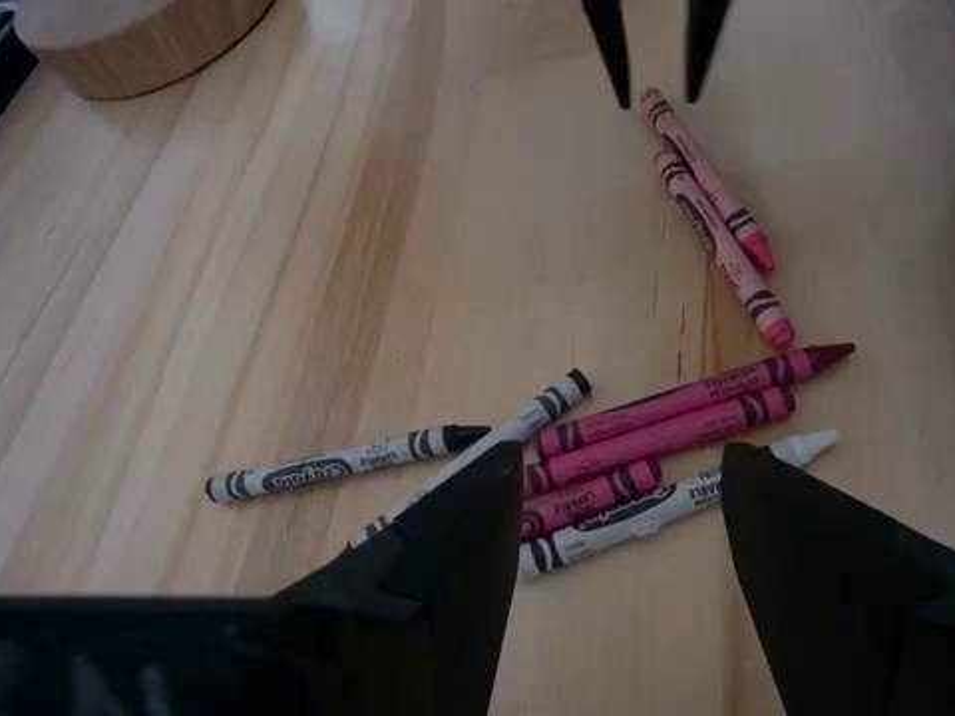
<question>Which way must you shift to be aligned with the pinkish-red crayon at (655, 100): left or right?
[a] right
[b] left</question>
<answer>[a]</answer>
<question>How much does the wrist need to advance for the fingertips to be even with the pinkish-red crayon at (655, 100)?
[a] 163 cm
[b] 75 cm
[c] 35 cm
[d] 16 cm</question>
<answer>[d]</answer>
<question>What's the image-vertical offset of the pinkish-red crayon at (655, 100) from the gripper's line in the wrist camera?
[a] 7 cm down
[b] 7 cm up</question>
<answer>[b]</answer>
